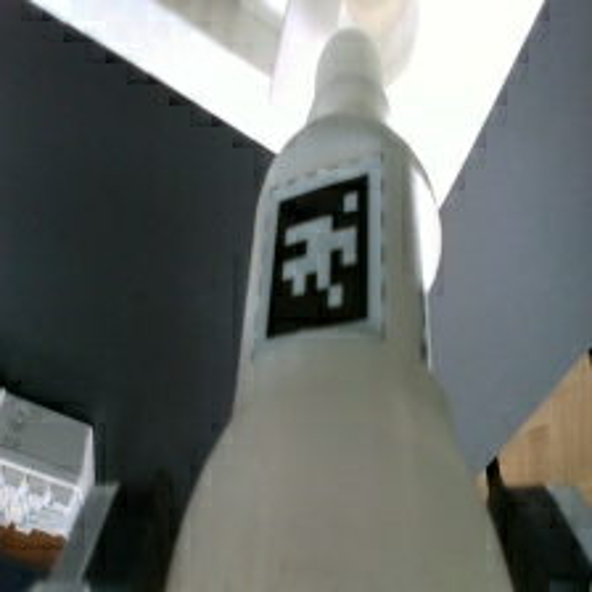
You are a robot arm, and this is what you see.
Looking at this photo, what's the depth of pixel (146, 109), in centimeters? Answer in a sentence.
The camera is 22.4cm from pixel (146, 109).

Are the camera and pixel (566, 268) less than 10cm apart? Answer yes or no.
no

How far does pixel (503, 212) sit from pixel (561, 532), in centimeters? Answer in a sentence.
The distance is about 17.8cm.

At what distance from the camera does pixel (503, 212) appear, in centimeters? Answer in a sentence.
It's about 23.8cm away.

Does pixel (101, 144) lie beyond 20cm of the camera? Answer yes or no.
yes

Where along the depth axis is pixel (247, 196), counting from the camera, in centimeters? Tell me briefly.
Maybe 24.4cm.

Report the depth difference of pixel (99, 210) with respect to pixel (561, 532). In centimeters, please. Tell me briefly.
About 17.6cm.

Compute the norm of the vector from pixel (99, 210) to pixel (247, 196). In centimeters, please. Tell me briefly.
About 9.3cm, straight-line.

